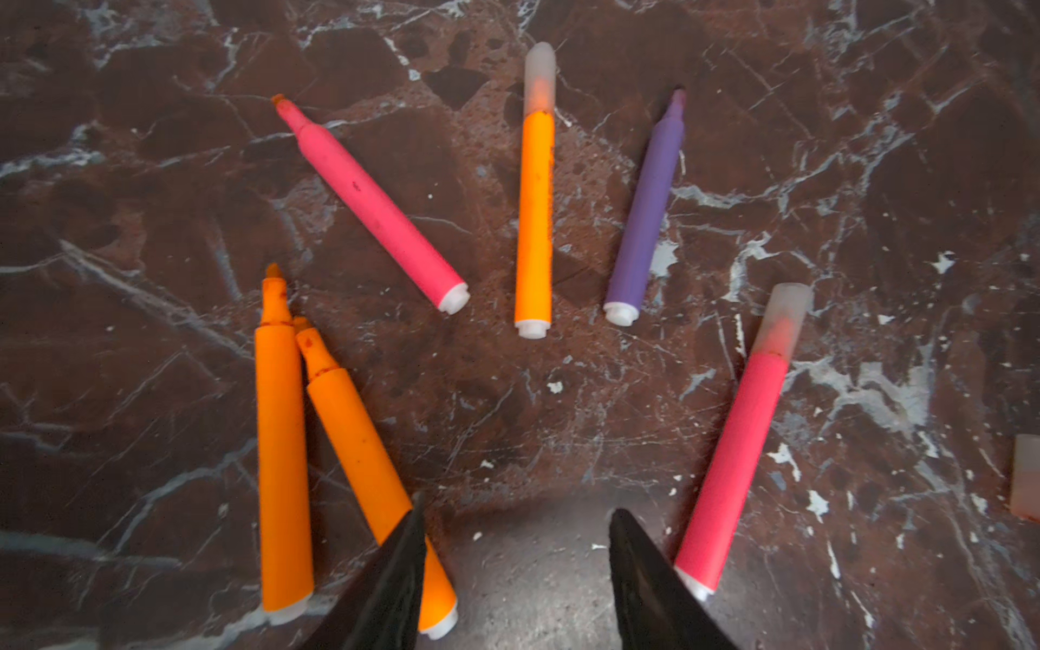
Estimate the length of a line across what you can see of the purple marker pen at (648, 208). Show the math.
True size ≈ 11.9 cm
Endpoints: (617, 324), (680, 89)
Apparent size = √((680 - 617)² + (324 - 89)²) = 243 px
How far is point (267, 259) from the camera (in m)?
0.159
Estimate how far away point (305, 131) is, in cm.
15.7
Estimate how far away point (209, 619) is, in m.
0.133
